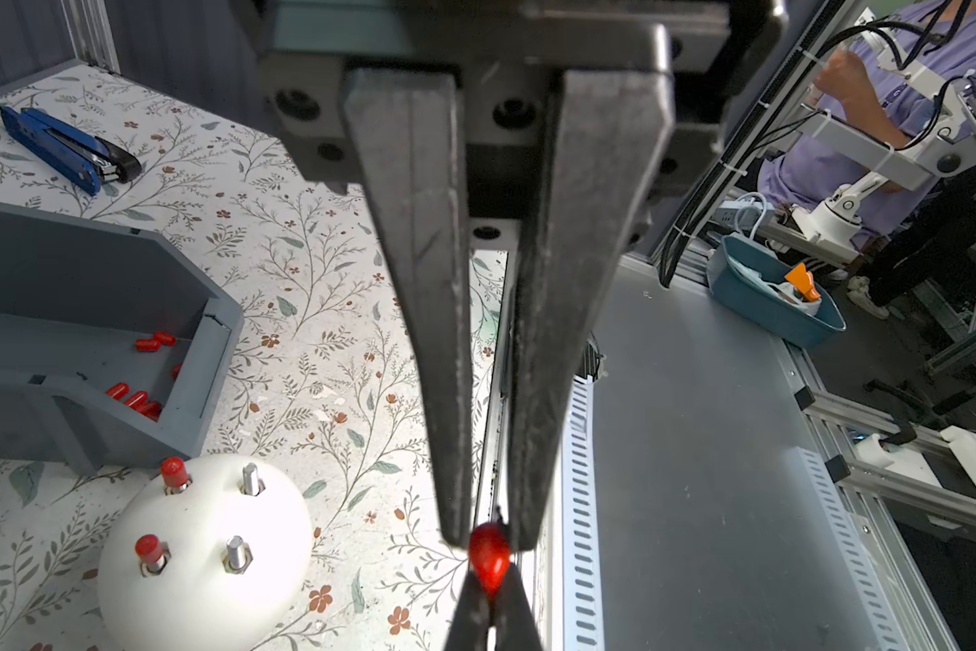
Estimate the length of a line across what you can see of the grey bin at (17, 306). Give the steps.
Actual span ≈ 17.7 cm
Edge pixels: (31, 459), (46, 212)
Apparent span = √((46 - 31)² + (459 - 212)²) = 247 px
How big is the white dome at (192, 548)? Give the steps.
Actual span ≈ 11.0 cm
Edge pixels: (138, 494), (272, 629)
Apparent span = √((272 - 138)² + (629 - 494)²) = 190 px
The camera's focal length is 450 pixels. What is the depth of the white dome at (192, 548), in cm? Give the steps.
Distance from the camera = focal length × actual span / apparent span = 450 × 11.0 / 190 = 26.1 cm
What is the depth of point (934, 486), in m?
0.662
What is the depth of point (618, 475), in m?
0.513
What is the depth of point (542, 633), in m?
0.383
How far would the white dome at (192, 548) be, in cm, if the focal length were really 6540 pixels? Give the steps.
Distance from the camera = focal length × actual span / apparent span = 6540 × 11.0 / 190 = 378.6 cm
